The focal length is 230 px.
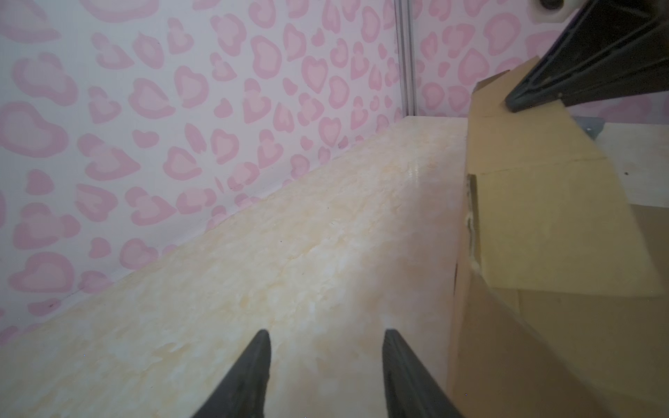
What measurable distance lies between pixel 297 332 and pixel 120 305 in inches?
12.13

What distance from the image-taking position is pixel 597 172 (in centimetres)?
9.8

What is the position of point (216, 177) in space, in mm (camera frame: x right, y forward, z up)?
(-231, 497, 62)

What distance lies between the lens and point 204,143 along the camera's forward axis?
46.7 centimetres

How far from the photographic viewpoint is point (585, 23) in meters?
0.140

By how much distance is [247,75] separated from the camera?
0.478m

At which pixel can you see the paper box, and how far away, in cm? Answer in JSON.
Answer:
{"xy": [543, 224], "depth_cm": 9.7}

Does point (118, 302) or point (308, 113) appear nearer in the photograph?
point (118, 302)

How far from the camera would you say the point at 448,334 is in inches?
8.07

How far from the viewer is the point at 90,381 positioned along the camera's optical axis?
0.266 m

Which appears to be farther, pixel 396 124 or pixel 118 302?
pixel 396 124

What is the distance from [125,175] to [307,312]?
40.0 cm

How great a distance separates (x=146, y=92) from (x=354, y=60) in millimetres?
462

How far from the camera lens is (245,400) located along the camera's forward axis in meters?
0.066

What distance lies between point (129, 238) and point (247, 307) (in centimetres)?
31.6

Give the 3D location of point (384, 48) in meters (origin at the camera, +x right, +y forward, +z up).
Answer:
(0.160, 0.643, 0.412)

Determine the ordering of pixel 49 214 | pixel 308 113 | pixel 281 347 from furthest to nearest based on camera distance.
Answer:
pixel 308 113, pixel 49 214, pixel 281 347

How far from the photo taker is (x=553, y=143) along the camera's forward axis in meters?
0.119
